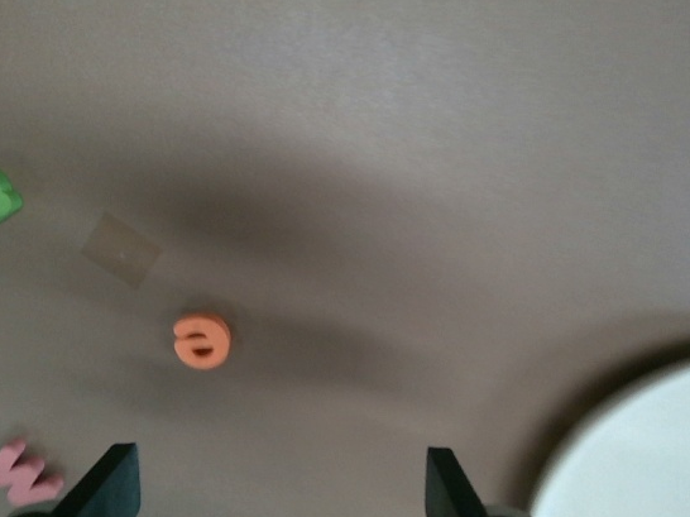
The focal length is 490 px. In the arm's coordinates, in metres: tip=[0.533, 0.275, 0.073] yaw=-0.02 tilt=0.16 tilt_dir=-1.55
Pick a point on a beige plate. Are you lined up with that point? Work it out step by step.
Beige plate: pixel (643, 468)
Where the gripper would land: (294, 361)
Offset right in the image ≈ 0.178 m
Offset up in the image ≈ -0.060 m
Image right, in the arm's axes = (cos(yaw), sin(yaw)) = (cos(-0.02), sin(-0.02)) = (1.000, -0.020)
Image up, in the arm's axes = (-sin(yaw), cos(yaw)) = (0.020, 1.000)
Move = offset right × image right + offset up × image up = 0.178 × (1.000, -0.020) + (-0.060) × (0.020, 1.000) = (0.177, -0.064) m
Goal = tip + move = (0.533, 0.275) + (0.177, -0.064) = (0.710, 0.211) m
Distance to move = √(0.177² + (-0.064)²) = 0.188 m
Lined up (within 0.02 m)? 0.188 ≥ 0.02, so no
